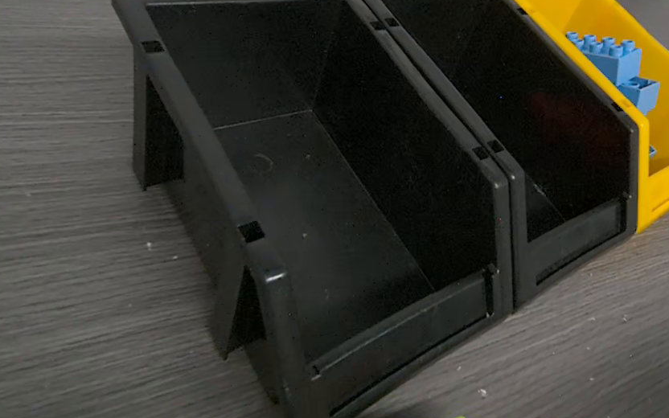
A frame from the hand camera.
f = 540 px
The z-distance from the camera to point <478, 294> is 24 cm.
In this image, point <585, 101> is behind point <180, 17> by roughly 6 cm.
As the crow flies, point <34, 228> to point <401, 1> is 21 cm.
The z-distance from the camera to point <394, 154> is 29 cm.
